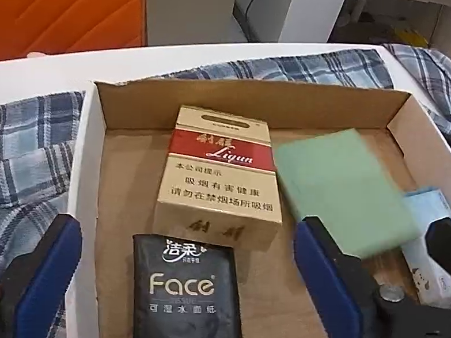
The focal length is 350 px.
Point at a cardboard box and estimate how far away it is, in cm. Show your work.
Pixel: (219, 188)
Edges: (164, 167), (278, 190)
Apparent span = √((278 - 164)² + (190 - 167)²) = 116 px
Physical span ≈ 5.6 cm
Depth = focal length × physical span / apparent span = 350 × 5.6 / 116 = 16.9 cm
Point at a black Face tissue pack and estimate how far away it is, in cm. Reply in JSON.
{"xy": [187, 307], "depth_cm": 13.7}
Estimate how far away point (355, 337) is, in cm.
6.2
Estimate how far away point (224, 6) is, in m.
1.022
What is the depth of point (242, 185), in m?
0.165
